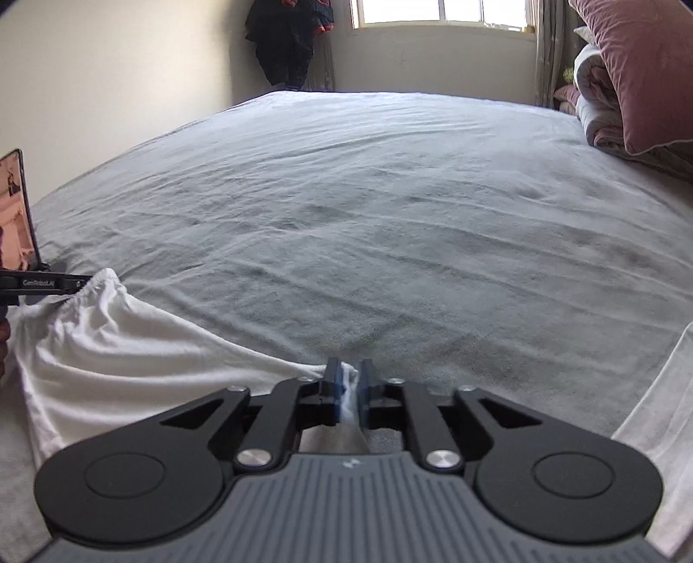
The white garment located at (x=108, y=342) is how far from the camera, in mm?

Its depth is about 166 mm.

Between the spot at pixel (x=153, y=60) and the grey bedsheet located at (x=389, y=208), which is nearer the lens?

Looks like the grey bedsheet located at (x=389, y=208).

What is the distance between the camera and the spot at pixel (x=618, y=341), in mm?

Somewhere near 157 mm.

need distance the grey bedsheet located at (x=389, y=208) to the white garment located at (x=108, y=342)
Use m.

I'd say 0.274 m.

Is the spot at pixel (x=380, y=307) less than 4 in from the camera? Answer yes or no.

no

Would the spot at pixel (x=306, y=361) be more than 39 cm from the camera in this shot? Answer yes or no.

no

